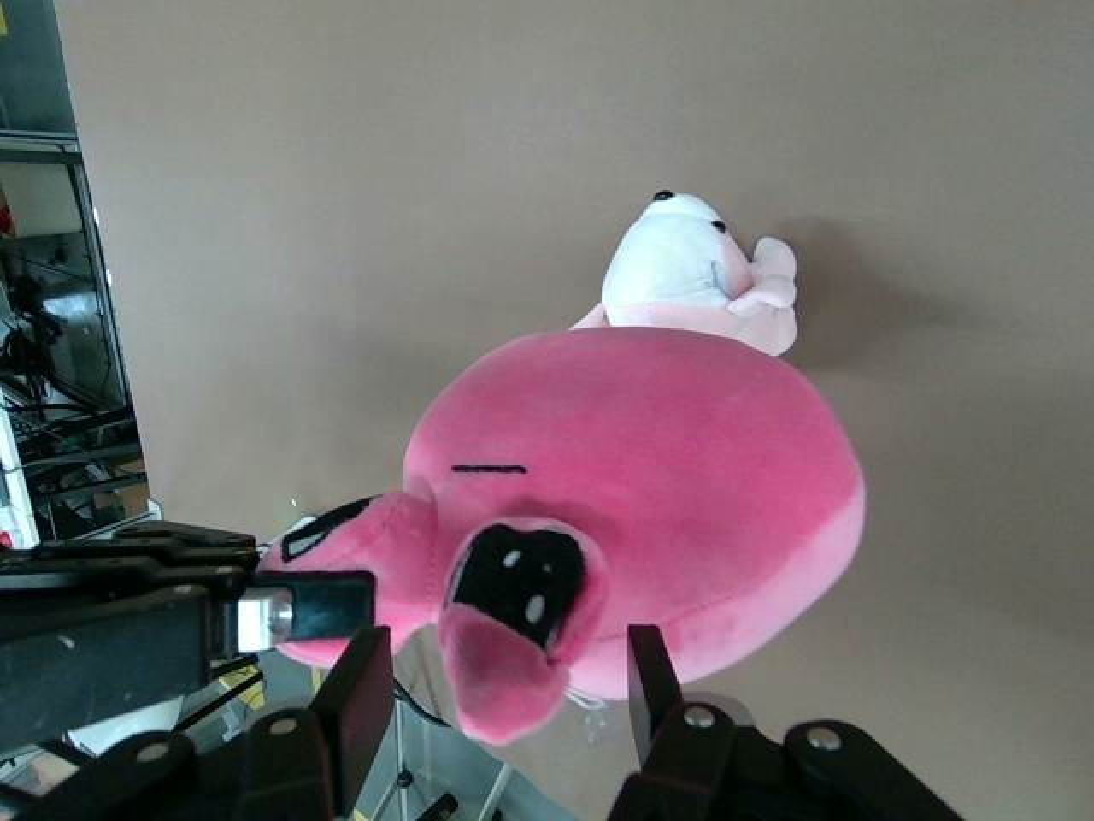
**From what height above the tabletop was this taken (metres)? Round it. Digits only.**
0.57

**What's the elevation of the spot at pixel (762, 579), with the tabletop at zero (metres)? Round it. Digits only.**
0.38

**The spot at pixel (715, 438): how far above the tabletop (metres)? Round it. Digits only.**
0.37

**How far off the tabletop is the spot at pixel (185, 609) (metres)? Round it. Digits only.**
0.51

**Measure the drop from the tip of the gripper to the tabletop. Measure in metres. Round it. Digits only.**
0.46

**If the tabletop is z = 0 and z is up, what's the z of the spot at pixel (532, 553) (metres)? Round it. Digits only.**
0.45

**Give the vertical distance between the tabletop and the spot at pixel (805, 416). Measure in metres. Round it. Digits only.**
0.34

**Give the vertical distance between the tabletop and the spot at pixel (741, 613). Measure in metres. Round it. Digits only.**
0.39

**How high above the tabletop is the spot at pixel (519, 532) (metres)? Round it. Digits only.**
0.44

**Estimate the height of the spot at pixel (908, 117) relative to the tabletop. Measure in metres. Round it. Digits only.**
0.00

